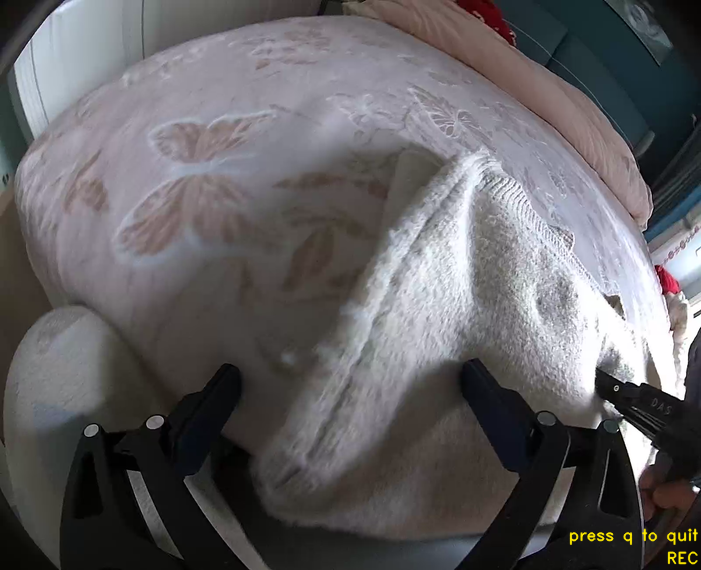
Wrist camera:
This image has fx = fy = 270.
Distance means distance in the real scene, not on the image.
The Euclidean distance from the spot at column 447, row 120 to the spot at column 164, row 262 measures 0.307 m.
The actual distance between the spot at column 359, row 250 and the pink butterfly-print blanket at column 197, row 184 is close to 0.102 m.
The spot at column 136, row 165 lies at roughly 0.123 m from the camera.
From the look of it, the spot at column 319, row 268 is 0.132 m from the camera.
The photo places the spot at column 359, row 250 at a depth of 0.143 m.
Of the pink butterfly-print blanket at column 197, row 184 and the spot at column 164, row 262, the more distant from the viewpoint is the pink butterfly-print blanket at column 197, row 184.
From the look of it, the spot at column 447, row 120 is 0.256 m from the camera.
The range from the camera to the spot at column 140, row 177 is 0.121 m.
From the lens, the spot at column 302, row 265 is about 0.130 m away.
